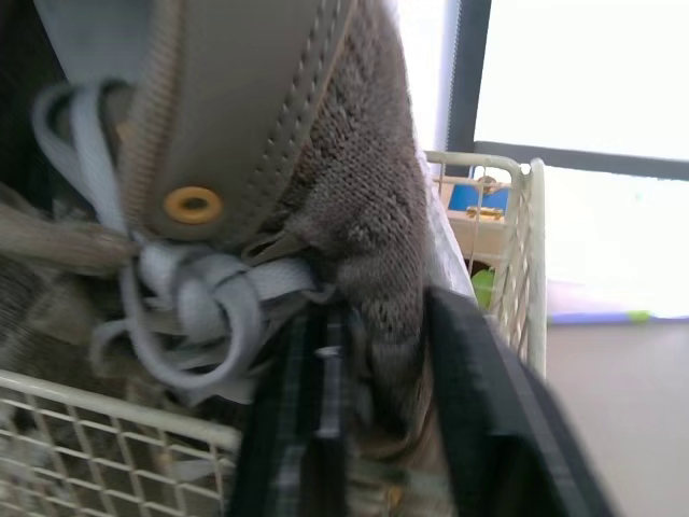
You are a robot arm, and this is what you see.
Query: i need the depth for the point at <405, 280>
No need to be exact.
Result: 3 in
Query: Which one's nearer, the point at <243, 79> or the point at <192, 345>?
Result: the point at <243, 79>
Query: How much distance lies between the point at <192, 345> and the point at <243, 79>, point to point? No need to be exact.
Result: 2 in
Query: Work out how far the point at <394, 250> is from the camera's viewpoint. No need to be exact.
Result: 3 in
